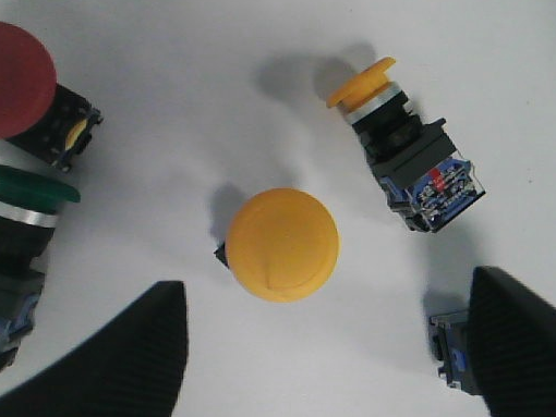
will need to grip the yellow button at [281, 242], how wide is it ~1.5 in
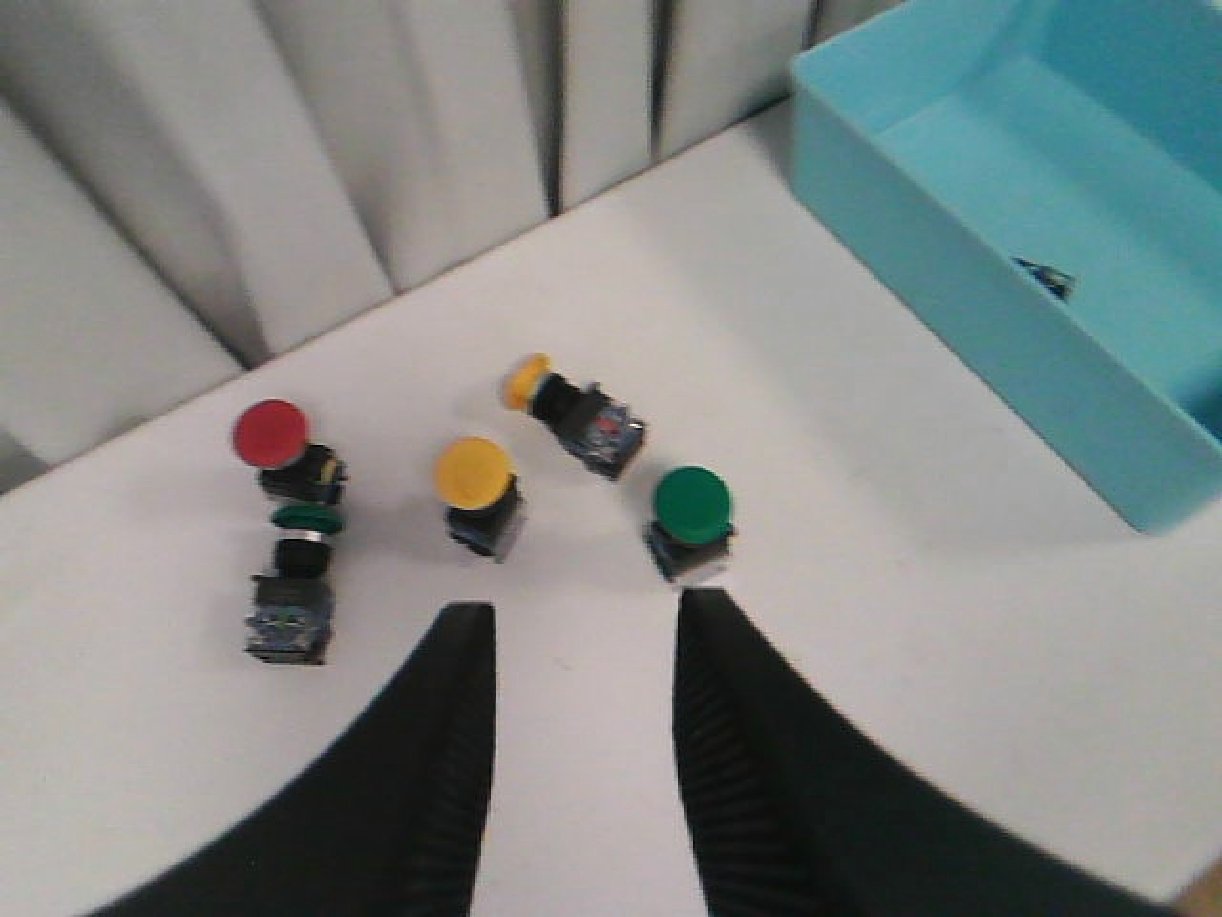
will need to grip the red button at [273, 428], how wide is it ~1.4 in
